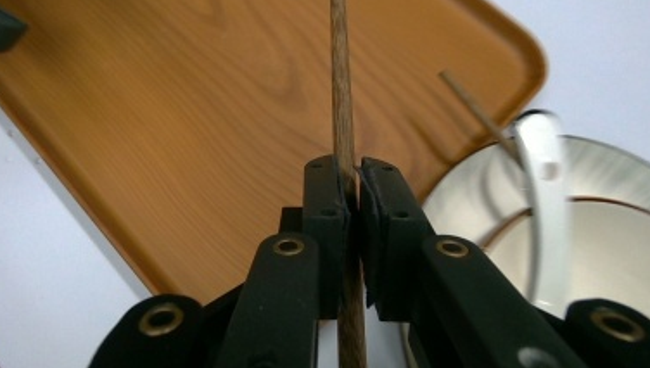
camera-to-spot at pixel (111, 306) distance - 16.9cm.
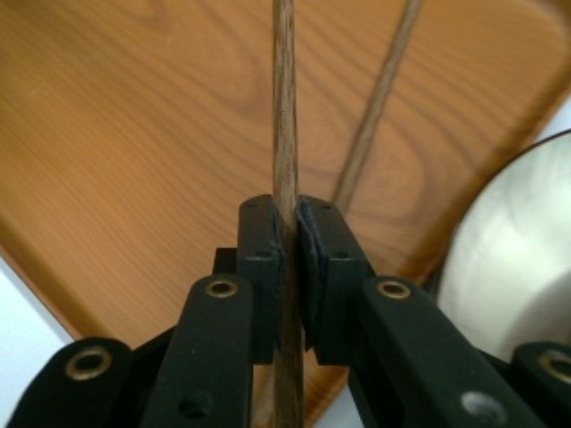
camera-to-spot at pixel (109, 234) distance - 15.4cm.
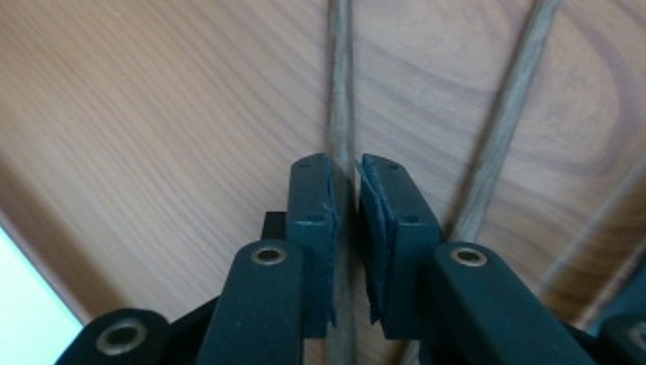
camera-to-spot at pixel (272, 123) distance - 11.9cm.
